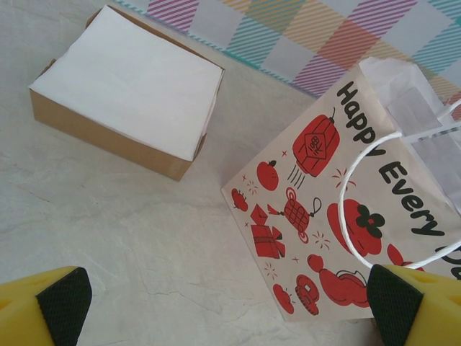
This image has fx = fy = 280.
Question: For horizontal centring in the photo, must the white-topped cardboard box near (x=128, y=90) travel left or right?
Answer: right

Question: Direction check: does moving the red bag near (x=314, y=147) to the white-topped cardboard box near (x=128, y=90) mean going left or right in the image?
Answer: left

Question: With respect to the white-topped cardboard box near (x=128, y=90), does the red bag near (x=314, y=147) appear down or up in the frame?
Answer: down

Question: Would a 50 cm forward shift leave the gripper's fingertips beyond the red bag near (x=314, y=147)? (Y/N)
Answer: Y

